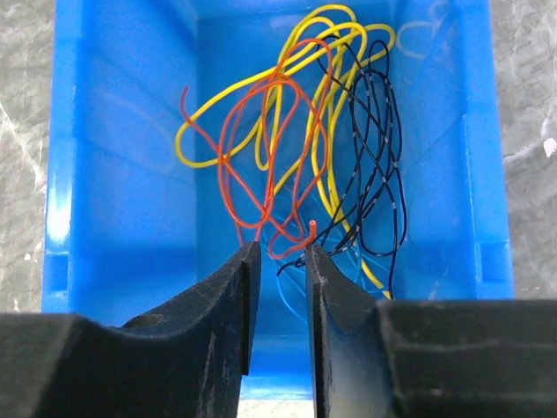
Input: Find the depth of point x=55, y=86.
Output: Seen from the camera, point x=55, y=86 lies at a depth of 13.8 centimetres.
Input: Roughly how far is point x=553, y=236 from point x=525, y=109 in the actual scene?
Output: From point x=553, y=236 to point x=525, y=109 it is 7.6 centimetres.
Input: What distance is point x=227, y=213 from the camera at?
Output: Point x=227, y=213 has a depth from the camera of 23.8 centimetres.
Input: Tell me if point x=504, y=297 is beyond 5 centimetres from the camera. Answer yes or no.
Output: Yes
